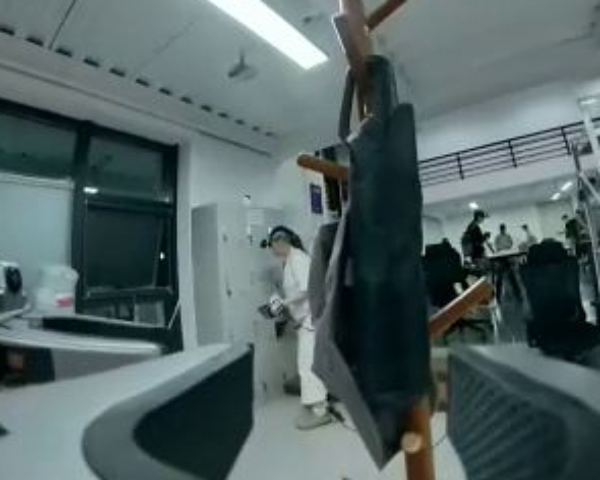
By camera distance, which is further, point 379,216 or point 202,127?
point 202,127

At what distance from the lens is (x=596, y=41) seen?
144.0 centimetres

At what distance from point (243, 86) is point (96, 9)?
126.9 centimetres

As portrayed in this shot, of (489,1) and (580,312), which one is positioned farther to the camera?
(580,312)

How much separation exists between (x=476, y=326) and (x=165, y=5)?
11.471 feet

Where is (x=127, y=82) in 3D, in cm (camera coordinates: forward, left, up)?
(219.2, 146.3, 123.3)

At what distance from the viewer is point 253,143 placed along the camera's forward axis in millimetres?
3229

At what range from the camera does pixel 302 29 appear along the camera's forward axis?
4.732ft

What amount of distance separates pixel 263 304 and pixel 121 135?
1.994 m

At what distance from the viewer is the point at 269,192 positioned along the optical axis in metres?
3.411

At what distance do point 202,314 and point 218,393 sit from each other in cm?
259.7

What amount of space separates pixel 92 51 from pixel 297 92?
1679 mm

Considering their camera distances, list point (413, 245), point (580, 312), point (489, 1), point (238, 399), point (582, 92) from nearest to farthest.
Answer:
point (238, 399)
point (413, 245)
point (489, 1)
point (580, 312)
point (582, 92)

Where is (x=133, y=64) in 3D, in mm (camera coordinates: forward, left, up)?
(1967, 1297, 1261)

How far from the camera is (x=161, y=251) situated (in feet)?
9.138

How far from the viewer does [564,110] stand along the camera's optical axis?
12.048 ft

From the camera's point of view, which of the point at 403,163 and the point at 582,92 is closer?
the point at 403,163

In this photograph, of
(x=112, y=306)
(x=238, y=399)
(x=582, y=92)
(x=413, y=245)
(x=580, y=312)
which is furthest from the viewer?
(x=582, y=92)

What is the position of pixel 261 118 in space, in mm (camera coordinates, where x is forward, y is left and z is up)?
(3011, 424, 1237)

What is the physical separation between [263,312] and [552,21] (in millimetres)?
3244

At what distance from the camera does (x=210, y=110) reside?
2786 mm

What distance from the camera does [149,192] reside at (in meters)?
2.768

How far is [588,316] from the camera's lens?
167.4 cm
